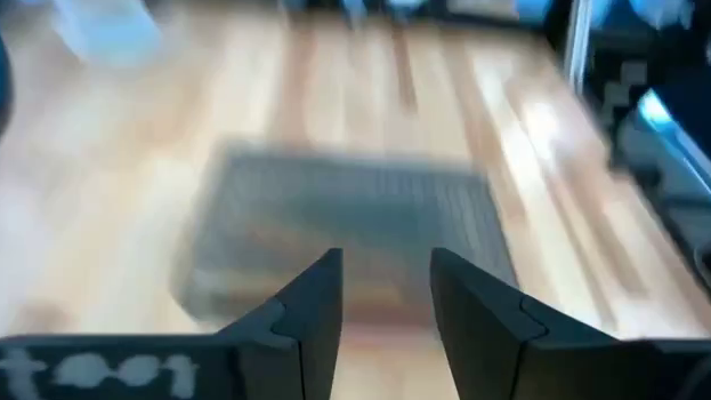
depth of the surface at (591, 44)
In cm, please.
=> 59.7 centimetres.
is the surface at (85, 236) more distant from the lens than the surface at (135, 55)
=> No.
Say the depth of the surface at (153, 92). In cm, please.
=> 37.8 centimetres.
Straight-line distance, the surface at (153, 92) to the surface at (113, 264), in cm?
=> 20.1 centimetres.
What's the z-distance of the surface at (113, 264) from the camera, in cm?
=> 25.7 centimetres.
